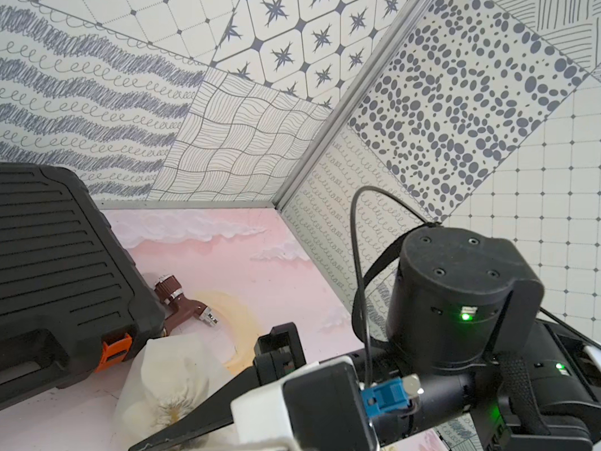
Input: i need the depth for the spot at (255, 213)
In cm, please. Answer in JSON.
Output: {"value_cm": 92.4}
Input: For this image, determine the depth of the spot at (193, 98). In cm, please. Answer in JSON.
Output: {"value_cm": 64.7}
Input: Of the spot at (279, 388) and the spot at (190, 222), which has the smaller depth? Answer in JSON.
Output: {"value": "spot at (279, 388)"}
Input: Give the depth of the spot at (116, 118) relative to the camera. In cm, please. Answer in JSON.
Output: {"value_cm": 58.4}
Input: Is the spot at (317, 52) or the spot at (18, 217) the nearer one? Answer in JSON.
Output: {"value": "spot at (18, 217)"}
